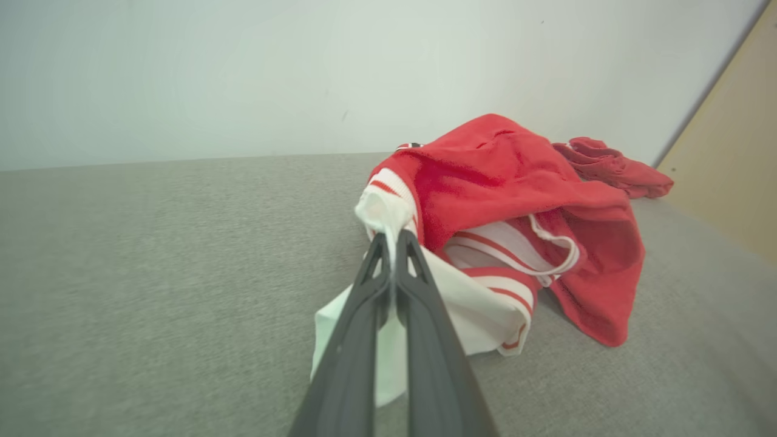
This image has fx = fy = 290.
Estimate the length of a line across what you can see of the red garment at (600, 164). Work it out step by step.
True size ~ 17.7 cm
Edges: (561, 143), (661, 196)
Apparent size = sqrt((661 - 561)**2 + (196 - 143)**2) = 113 px
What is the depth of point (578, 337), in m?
0.199
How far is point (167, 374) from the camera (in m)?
0.133
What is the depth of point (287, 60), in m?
0.423
